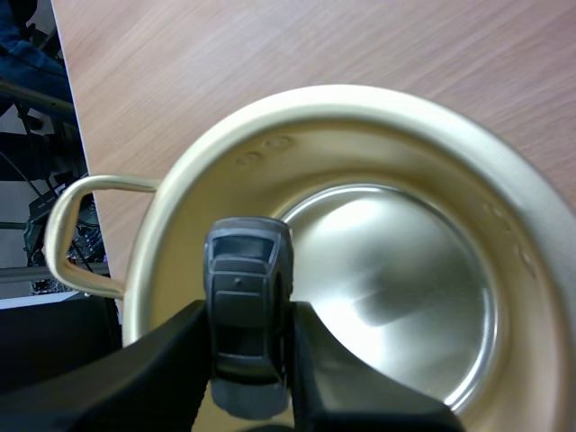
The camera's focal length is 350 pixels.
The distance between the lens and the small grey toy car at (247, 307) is 10.2cm.
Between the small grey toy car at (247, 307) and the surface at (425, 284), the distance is 8.9cm.
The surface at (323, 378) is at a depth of 6.4cm.
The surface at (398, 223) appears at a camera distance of 15.9cm.
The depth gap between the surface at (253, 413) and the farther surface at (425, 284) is 4.3cm.
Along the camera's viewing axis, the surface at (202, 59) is 22.7cm out.
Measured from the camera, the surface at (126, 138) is 26.0cm away.
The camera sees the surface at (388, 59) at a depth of 16.9cm.
